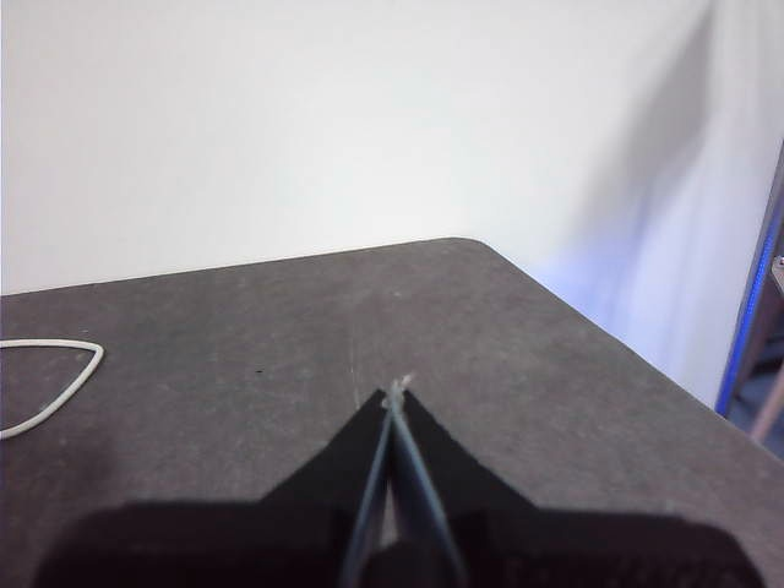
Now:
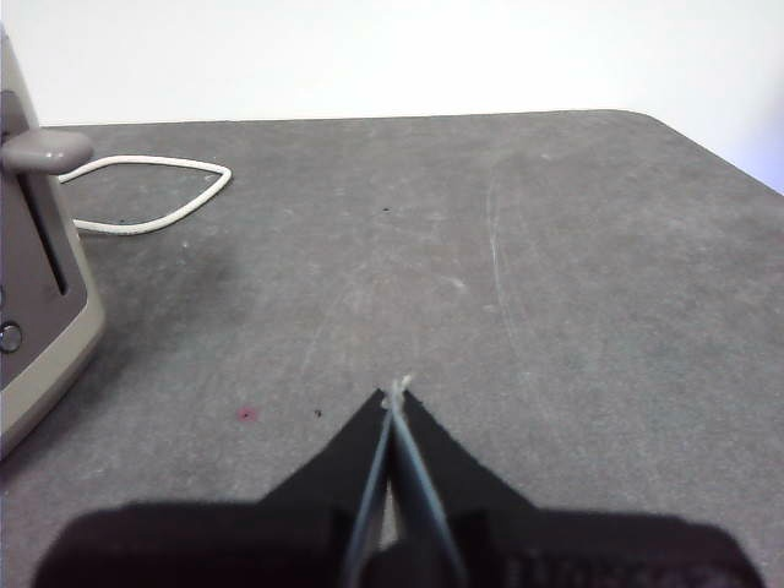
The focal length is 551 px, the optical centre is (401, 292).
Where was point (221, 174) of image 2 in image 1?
[93, 352]
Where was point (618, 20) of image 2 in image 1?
[443, 170]
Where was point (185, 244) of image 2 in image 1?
[63, 441]
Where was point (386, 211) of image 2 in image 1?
[259, 373]
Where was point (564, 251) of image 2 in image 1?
hidden
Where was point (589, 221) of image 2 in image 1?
[435, 361]
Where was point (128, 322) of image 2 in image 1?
[14, 544]
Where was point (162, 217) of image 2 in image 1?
[36, 414]
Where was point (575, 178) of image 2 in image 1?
[423, 316]
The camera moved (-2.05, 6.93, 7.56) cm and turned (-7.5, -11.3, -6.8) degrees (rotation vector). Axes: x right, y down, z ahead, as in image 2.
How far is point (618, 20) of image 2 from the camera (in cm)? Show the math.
Same point in image 1: (443, 170)
Lens distortion: small
Corrected for the turn = (443, 170) rotated by (7.5, 11.3, 6.8) degrees = (579, 98)
Parallax in y = 98 − 20 = 78 px
Pixels from centre = 98 − 292 = -194 px
Depth = (focal length × move down − pixels from centre × move ahead) ÷ parallax = (551 × 6.93 − (-194) × 7.56) ÷ 78 = (3818.43 − (-1466.64)) ÷ 78 = 5285.07 ÷ 78 = 67.8 cm
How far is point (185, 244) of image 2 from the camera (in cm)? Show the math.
Same point in image 1: (63, 441)
Lens distortion: small
Corrected for the turn = (63, 441) rotated by (7.5, 11.3, 6.8) degrees = (194, 326)
Parallax in y = 326 − 244 = 82 px
Pixels from centre = 326 − 292 = 34 px
Depth = (focal length × move down − pixels from centre × move ahead) ÷ parallax = (551 × 6.93 − 34 × 7.56) ÷ 82 = (3818.43 − 257.04) ÷ 82 = 3561.39 ÷ 82 = 43.4 cm
